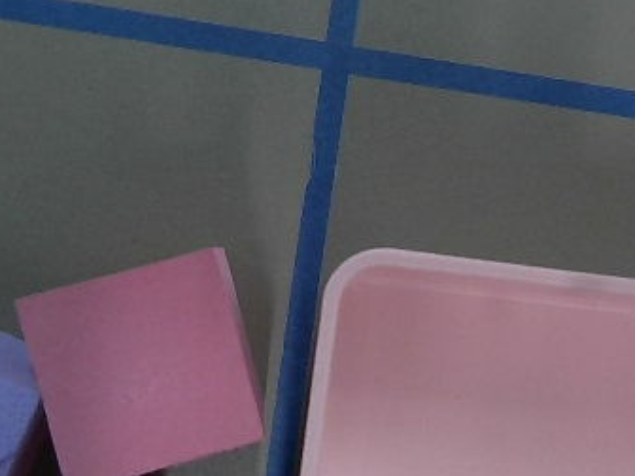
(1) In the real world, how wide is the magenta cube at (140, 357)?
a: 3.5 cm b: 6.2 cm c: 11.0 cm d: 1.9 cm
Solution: b: 6.2 cm
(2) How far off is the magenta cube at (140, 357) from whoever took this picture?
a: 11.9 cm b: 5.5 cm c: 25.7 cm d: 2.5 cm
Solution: c: 25.7 cm
